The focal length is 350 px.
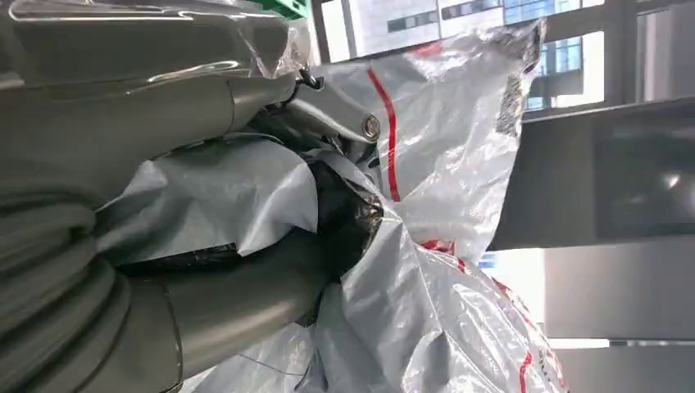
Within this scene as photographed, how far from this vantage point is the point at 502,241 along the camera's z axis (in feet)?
1.329
